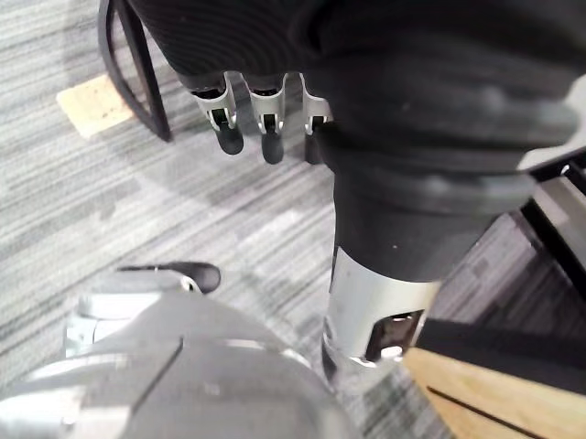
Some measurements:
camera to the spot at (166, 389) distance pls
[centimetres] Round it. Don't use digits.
eleven centimetres
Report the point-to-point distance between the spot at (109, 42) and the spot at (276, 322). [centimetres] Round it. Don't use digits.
seventy-four centimetres
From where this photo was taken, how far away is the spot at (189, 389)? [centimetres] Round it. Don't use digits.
twelve centimetres
